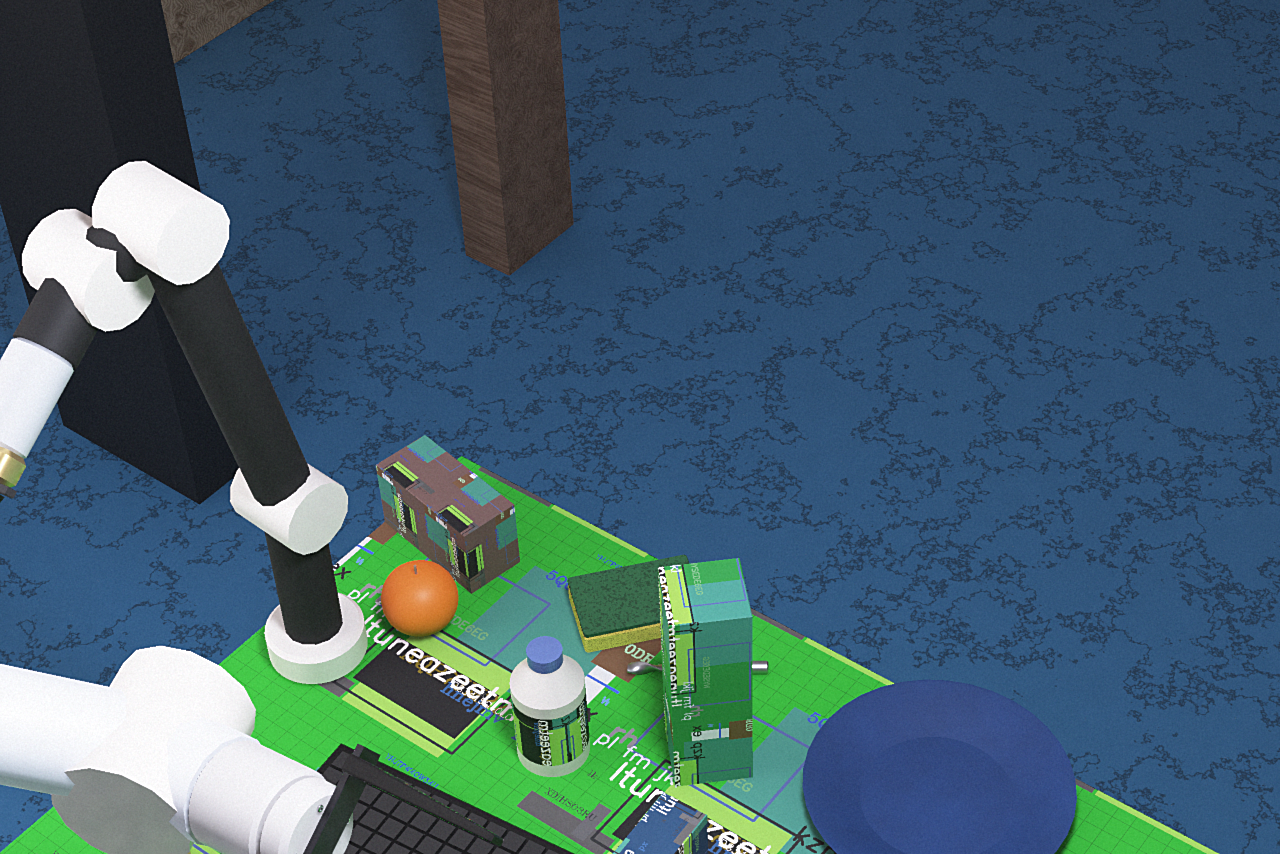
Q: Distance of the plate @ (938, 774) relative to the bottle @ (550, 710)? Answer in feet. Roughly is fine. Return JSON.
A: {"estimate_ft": 1}
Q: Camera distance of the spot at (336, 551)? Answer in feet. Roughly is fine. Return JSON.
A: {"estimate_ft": 10}
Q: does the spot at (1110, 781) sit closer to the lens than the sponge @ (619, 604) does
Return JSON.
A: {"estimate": false}
